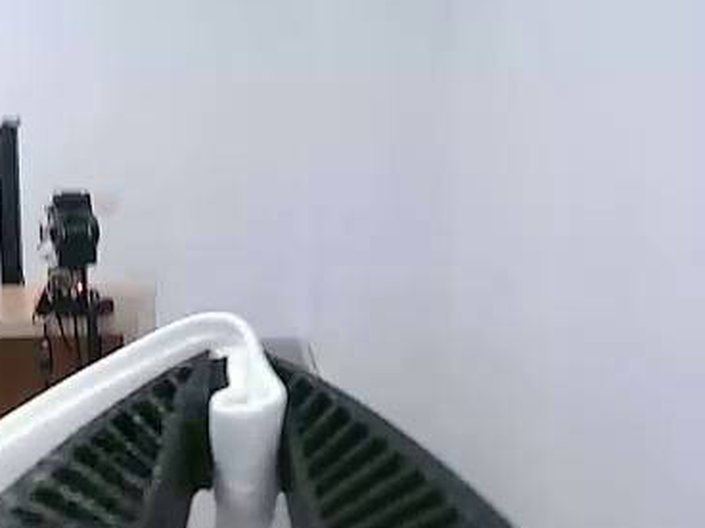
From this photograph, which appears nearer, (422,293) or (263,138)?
(422,293)

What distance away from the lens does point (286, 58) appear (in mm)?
2222

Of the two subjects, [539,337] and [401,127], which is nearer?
[539,337]

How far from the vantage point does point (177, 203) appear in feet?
7.427

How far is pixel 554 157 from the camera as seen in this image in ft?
2.937

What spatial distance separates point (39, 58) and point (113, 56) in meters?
0.200

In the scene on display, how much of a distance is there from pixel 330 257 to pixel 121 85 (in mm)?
904

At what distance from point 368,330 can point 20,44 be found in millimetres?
1366

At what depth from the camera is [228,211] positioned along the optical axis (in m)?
2.258

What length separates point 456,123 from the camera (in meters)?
1.130

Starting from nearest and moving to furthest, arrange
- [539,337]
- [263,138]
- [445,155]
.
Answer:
[539,337], [445,155], [263,138]

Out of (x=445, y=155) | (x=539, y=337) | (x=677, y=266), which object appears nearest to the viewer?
(x=677, y=266)

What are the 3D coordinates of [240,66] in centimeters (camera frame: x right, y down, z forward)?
(-29.1, -51.7, 223.2)

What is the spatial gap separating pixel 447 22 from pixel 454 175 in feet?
0.688

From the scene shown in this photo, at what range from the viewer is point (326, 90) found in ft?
5.762

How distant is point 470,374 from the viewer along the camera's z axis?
1090 millimetres

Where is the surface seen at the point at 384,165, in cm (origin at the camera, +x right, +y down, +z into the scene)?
(5.1, -16.0, 140.7)

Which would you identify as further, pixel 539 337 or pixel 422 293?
pixel 422 293

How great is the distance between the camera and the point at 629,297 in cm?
77.5

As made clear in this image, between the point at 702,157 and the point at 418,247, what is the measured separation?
59.9 centimetres

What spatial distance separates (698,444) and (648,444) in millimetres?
65

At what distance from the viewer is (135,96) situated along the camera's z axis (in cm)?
224.9

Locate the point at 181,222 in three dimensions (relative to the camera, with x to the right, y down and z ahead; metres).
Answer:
(-0.451, -0.108, 2.265)
